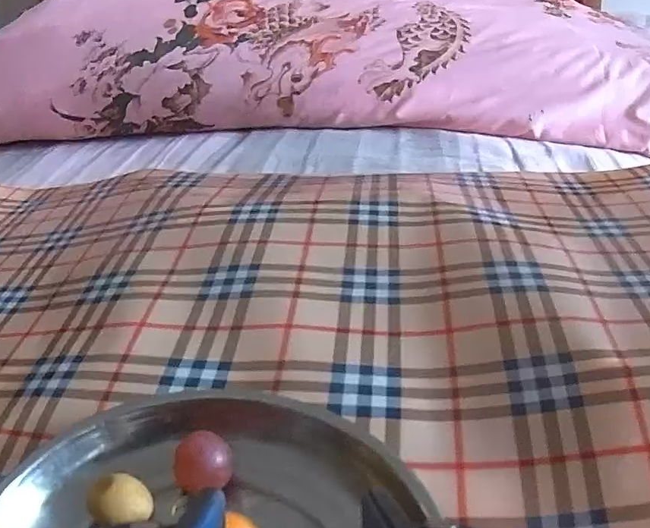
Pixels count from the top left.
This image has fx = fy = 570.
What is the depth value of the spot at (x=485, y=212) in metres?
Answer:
0.47 m
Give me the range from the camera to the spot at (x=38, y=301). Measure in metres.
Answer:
0.42 m
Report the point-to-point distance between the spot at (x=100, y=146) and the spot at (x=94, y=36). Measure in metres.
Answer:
0.17 m
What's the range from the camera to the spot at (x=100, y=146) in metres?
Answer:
0.78 m
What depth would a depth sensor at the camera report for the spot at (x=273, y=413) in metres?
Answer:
0.27 m
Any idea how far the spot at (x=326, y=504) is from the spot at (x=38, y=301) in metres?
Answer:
0.30 m
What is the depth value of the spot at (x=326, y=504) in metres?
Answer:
0.24 m
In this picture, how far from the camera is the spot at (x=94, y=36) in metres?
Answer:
0.76 m
